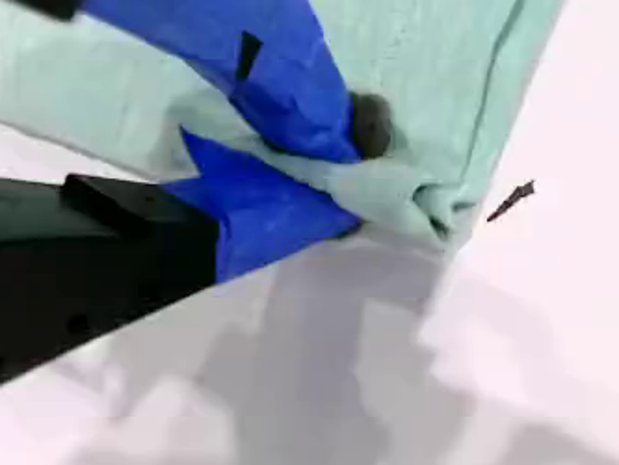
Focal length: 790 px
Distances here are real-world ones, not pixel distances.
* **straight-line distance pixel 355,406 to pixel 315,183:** 0.03 m
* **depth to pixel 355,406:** 0.11 m
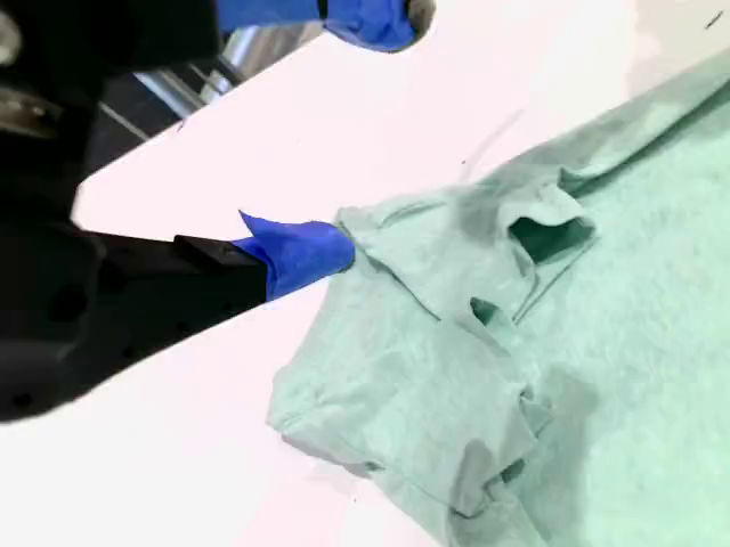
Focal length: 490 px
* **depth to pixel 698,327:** 0.12 m
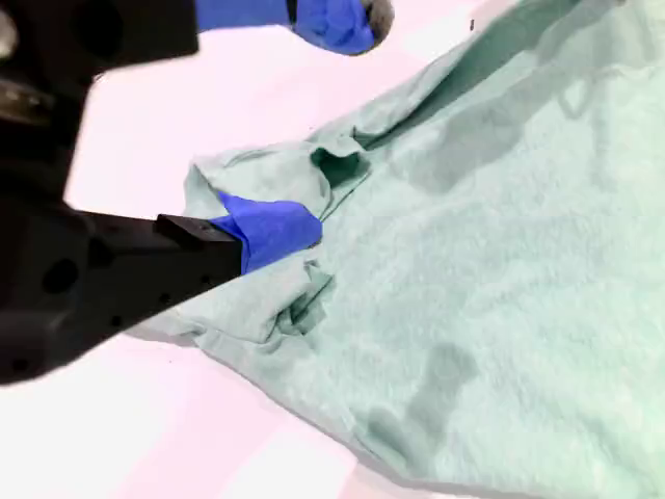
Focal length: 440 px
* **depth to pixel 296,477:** 0.14 m
